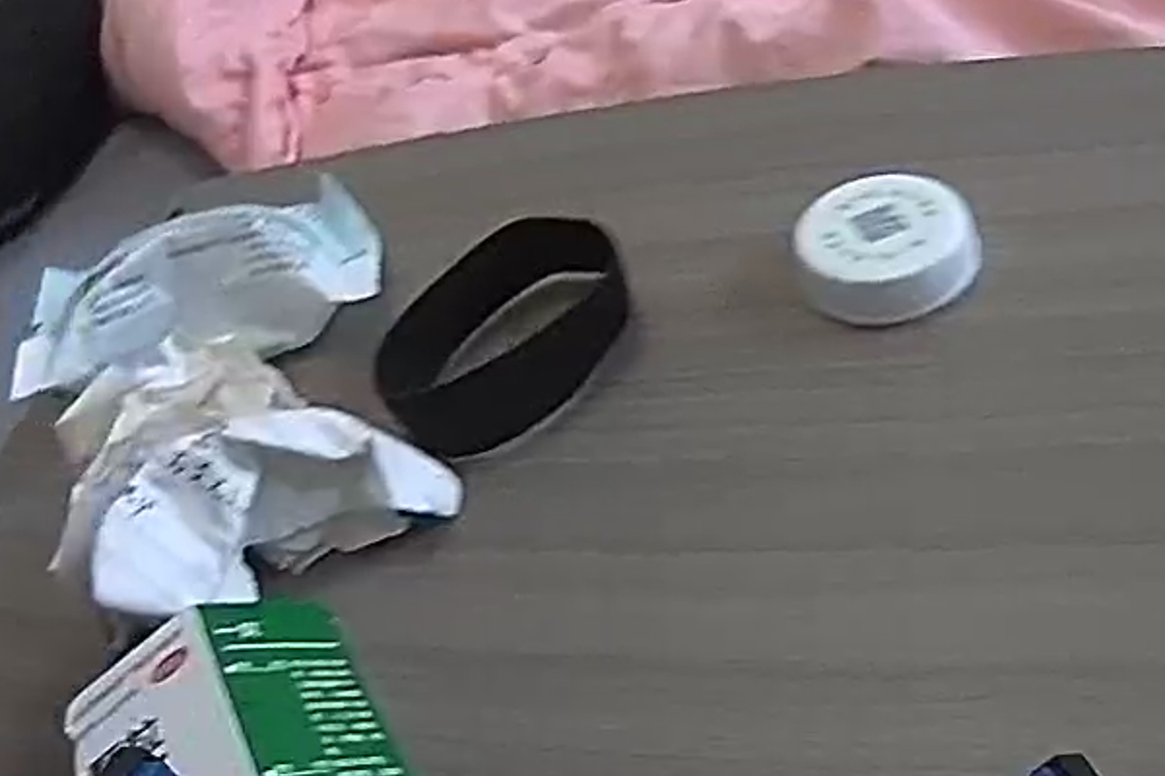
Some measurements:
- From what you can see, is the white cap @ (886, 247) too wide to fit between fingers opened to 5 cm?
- No
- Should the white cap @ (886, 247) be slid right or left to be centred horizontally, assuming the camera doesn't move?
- Left
